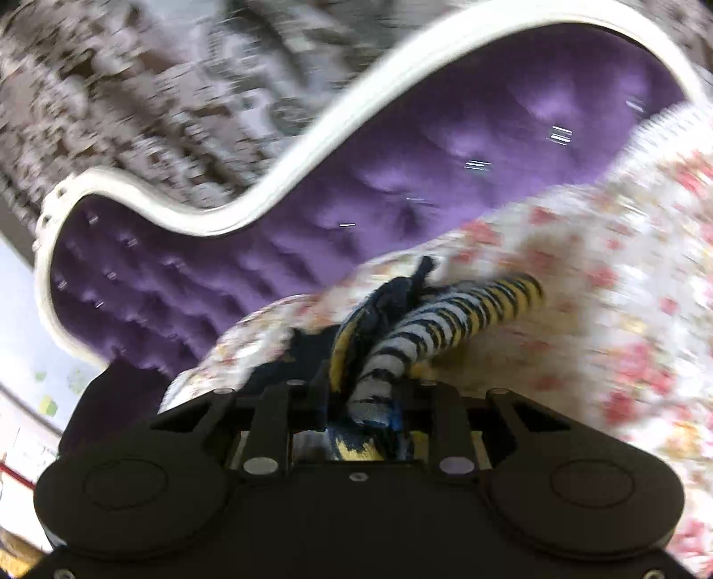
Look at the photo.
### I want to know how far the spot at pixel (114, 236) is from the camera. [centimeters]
approximately 52.2 cm

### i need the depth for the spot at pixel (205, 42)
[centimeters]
approximately 25.8 cm

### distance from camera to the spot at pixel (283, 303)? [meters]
approximately 0.501 m

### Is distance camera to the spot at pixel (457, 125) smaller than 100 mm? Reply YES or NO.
NO

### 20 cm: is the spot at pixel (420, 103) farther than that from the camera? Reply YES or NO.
YES

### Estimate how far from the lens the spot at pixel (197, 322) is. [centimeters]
approximately 61.2 cm

